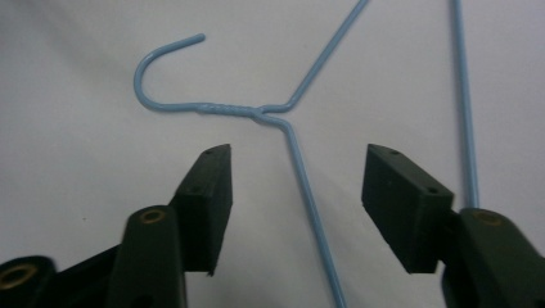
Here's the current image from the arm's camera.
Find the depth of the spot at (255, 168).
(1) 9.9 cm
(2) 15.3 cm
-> 2
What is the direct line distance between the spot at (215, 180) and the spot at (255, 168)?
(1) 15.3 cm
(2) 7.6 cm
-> 2
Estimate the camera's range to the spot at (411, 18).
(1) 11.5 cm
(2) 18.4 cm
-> 2
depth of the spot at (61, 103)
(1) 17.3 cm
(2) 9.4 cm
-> 1
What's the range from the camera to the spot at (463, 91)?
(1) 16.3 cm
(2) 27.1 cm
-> 1
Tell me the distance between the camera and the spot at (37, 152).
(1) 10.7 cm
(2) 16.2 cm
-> 2
